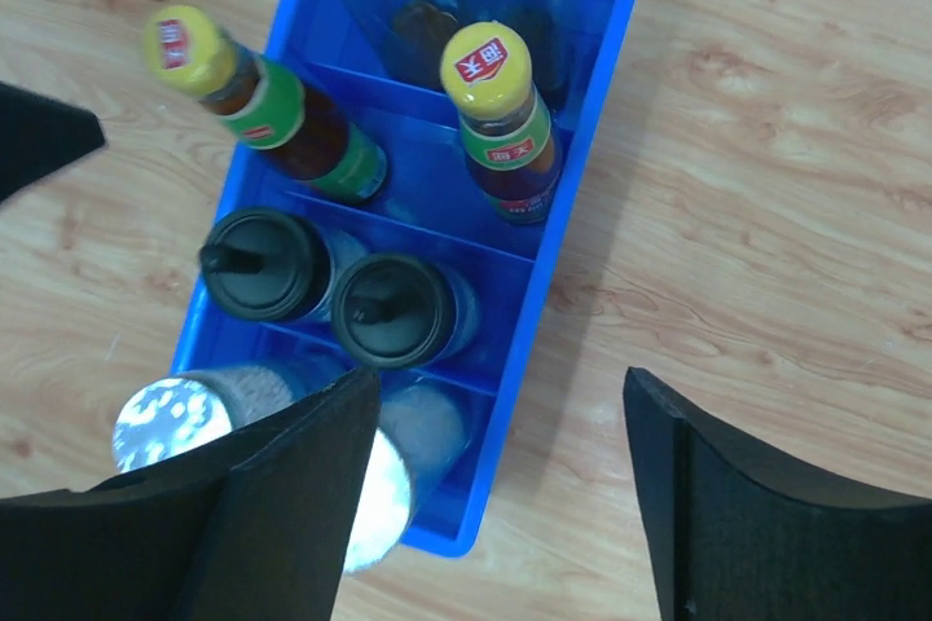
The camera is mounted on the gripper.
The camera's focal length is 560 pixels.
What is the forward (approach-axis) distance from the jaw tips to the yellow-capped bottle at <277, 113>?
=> 5.9 in or so.
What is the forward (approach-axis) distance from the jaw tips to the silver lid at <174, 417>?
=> 1.6 in or so.
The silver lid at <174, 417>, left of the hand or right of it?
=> Looks like left.
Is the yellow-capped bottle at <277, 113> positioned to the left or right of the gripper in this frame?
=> Left.
